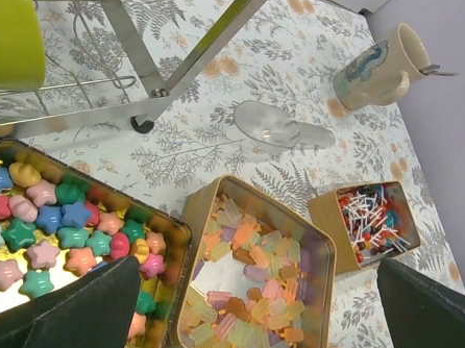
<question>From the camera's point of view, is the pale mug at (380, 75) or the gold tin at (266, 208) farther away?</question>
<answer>The pale mug</answer>
